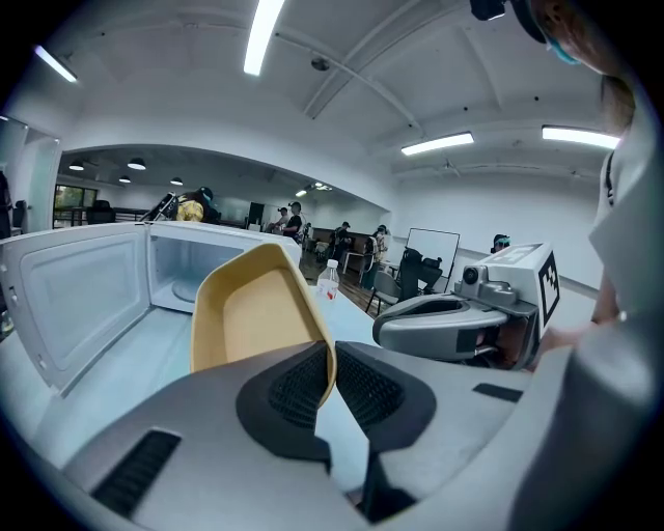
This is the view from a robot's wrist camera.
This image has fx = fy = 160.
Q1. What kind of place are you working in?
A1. You are in a large, bright indoor room with white walls, strip lights and several people in the background.

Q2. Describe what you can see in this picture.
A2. A gripper holds a yellowish tray by its edge near an open white microwave on a light table, with a bottle, another gripper device, and people and chairs in the room behind.

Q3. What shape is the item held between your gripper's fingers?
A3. Rectangular with rounded corners

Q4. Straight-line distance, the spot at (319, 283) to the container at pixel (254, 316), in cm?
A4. Approx. 35 cm

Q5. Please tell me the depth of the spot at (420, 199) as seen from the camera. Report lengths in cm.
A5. Approx. 333 cm

